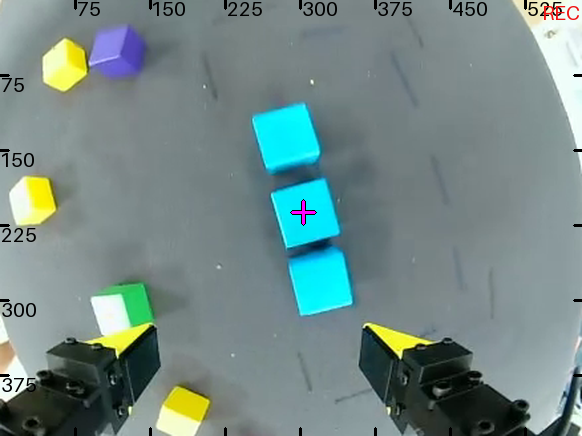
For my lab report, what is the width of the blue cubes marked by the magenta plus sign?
approx. 0.030 m
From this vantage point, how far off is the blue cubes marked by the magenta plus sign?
approx. 0.145 m
